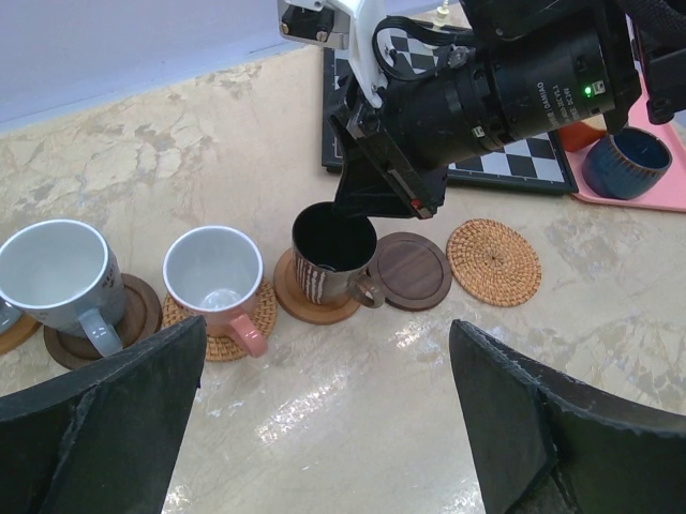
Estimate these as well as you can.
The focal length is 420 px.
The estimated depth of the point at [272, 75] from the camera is 0.547 m.
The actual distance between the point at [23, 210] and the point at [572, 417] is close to 0.481 m.
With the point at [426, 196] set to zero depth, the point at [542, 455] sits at -0.185 m.
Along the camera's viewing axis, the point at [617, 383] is 0.409 m out.
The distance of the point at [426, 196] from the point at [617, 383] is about 0.308 m.
